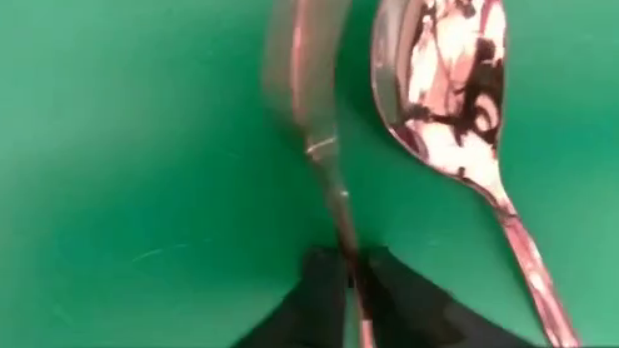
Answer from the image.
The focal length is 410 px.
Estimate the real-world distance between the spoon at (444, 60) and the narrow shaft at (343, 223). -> About 3.8 cm apart.
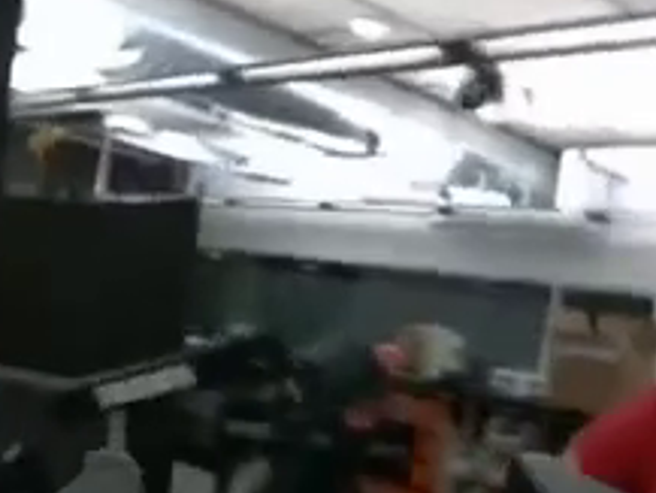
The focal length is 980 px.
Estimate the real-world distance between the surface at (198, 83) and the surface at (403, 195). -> About 114.4 cm apart.
